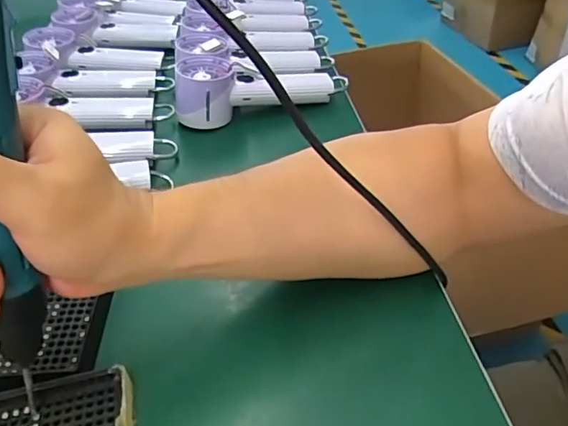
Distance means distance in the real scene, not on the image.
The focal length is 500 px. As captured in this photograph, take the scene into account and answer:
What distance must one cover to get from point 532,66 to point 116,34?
2234mm

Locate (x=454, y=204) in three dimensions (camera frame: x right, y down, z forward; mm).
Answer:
(113, -8, 339)

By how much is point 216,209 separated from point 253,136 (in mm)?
295

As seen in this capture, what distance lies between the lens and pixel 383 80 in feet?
5.239

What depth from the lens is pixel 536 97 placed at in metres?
0.294

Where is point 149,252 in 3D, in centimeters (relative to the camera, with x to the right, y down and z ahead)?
(-6.9, 1.9, 25.7)

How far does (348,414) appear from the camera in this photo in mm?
309

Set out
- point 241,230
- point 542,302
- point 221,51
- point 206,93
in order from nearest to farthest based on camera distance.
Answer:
1. point 241,230
2. point 206,93
3. point 221,51
4. point 542,302

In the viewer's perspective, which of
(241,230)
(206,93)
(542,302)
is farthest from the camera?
(542,302)

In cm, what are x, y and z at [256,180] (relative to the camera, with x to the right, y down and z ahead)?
(-1.7, -2.1, 29.7)

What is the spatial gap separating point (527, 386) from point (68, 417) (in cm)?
39.5

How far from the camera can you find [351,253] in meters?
0.330

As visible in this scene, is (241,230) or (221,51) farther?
(221,51)

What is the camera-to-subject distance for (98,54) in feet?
2.056

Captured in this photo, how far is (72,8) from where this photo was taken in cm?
69.9

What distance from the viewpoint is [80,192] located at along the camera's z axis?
0.220 metres

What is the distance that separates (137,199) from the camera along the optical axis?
25.6 centimetres

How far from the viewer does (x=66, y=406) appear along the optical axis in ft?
0.984

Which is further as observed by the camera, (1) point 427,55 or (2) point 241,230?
(1) point 427,55

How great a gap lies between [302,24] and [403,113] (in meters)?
1.087

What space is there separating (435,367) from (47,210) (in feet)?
0.809

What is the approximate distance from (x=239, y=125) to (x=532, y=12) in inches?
93.84

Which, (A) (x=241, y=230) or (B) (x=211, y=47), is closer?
(A) (x=241, y=230)
